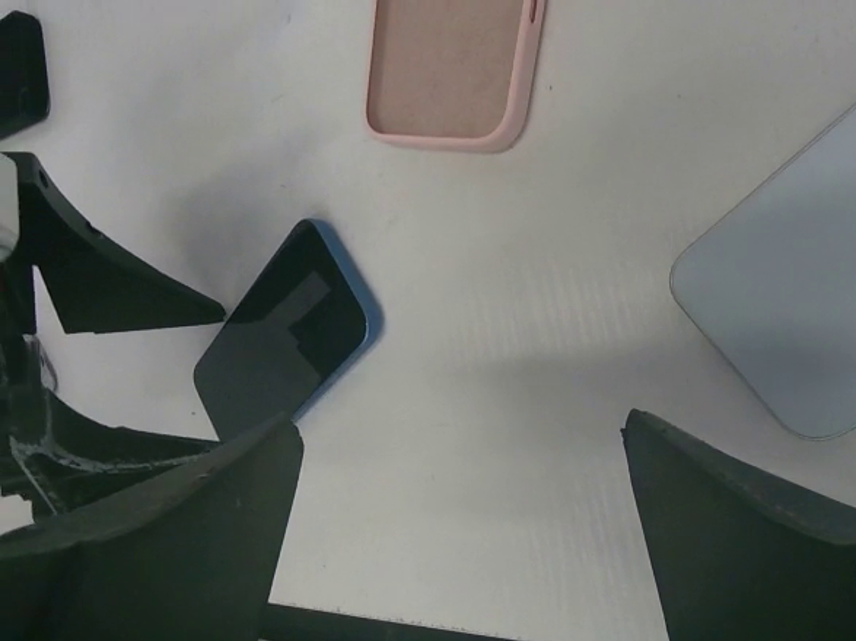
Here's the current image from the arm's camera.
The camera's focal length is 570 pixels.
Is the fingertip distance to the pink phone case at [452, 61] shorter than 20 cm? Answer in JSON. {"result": true}
